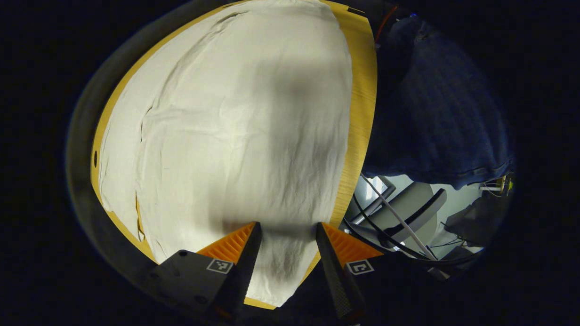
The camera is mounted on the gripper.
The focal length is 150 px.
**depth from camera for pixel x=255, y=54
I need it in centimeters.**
14.3 centimeters.

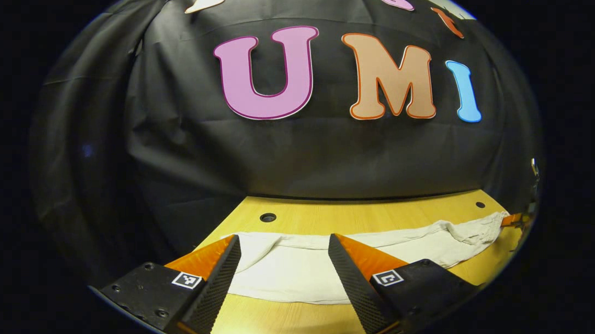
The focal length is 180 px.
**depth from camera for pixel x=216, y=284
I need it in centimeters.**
7.4 centimeters.

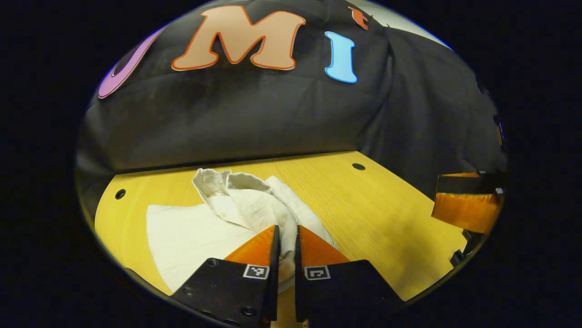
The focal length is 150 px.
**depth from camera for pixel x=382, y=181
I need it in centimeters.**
41.9 centimeters.

